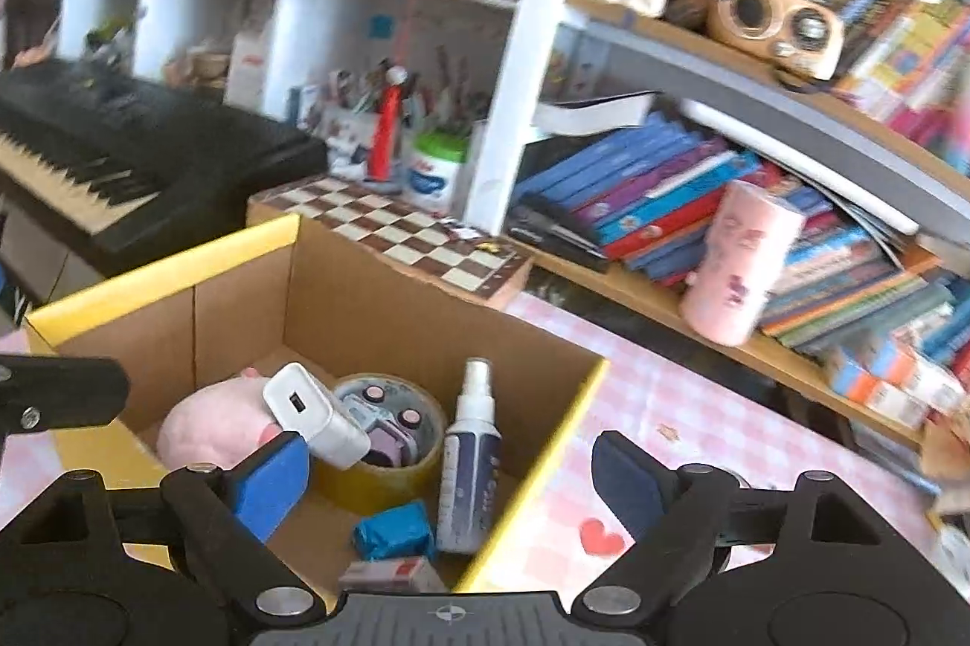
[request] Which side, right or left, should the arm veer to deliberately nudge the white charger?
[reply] Left
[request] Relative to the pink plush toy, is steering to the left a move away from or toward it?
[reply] Toward
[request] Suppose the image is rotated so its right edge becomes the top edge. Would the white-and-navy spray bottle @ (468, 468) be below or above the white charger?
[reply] Above
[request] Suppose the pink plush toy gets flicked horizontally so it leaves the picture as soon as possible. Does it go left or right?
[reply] Left
